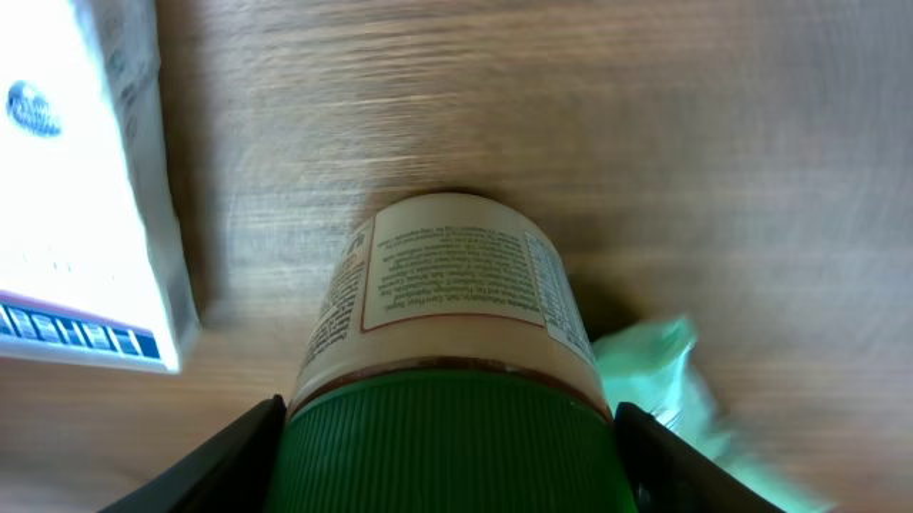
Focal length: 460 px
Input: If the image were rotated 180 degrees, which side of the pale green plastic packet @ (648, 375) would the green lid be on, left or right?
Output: right
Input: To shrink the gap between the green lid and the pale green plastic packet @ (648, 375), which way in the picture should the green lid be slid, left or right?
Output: right
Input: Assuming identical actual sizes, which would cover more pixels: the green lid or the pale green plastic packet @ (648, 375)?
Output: the green lid
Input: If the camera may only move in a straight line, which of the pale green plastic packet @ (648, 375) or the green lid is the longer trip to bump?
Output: the pale green plastic packet
